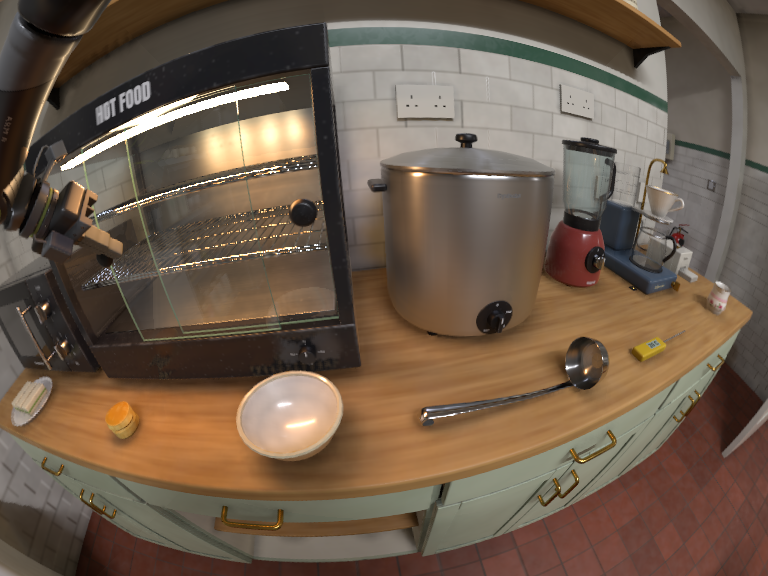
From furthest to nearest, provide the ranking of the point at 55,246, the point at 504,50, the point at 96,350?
the point at 504,50 → the point at 96,350 → the point at 55,246

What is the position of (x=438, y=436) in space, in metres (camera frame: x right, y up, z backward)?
(0.072, -0.197, -0.352)

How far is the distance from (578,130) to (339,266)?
0.87 meters

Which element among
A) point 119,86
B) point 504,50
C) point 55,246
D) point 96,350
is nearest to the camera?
point 55,246

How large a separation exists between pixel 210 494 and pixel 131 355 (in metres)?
0.30

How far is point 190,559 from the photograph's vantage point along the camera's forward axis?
646 millimetres

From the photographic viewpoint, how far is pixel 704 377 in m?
0.51

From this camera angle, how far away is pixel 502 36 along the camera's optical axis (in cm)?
54.3

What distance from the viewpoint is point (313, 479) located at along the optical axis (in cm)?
30.2

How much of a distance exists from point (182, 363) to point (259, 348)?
161mm

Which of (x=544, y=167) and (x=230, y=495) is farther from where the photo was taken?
(x=544, y=167)

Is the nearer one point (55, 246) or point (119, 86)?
point (55, 246)

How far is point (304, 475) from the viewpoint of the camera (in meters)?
0.31

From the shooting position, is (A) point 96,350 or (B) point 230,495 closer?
(B) point 230,495

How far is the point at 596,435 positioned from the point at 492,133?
75.0 cm

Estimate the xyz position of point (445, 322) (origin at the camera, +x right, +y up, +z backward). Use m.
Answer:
(0.107, -0.060, -0.504)

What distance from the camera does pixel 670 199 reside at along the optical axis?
1.647 feet

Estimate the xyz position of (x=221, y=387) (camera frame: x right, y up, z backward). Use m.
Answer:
(-0.282, -0.173, -0.438)

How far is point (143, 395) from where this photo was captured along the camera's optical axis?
1.318ft

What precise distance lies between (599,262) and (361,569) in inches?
49.66

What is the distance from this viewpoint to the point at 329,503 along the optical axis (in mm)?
342

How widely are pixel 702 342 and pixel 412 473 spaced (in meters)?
0.73

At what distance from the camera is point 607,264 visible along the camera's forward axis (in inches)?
28.91
